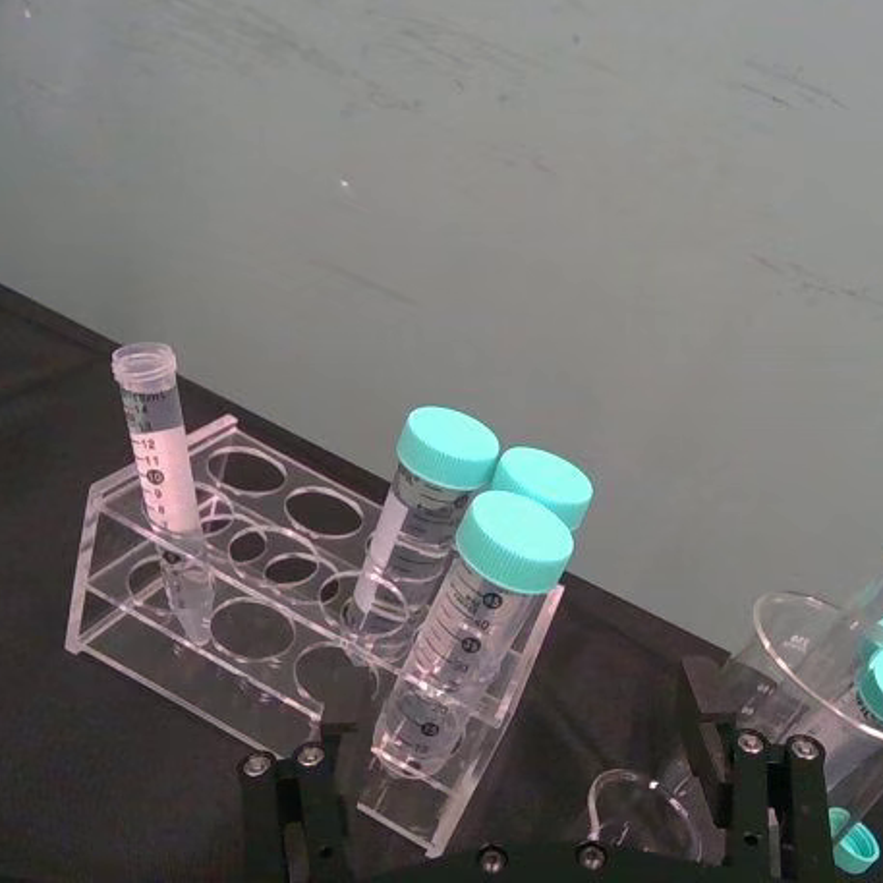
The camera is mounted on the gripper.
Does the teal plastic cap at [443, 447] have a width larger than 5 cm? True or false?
false
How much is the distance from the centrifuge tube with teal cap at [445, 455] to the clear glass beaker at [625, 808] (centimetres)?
18.0
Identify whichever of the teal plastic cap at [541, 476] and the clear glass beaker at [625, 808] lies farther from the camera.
clear glass beaker
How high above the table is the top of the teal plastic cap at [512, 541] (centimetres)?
14.1
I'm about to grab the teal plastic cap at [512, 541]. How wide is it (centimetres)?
3.3
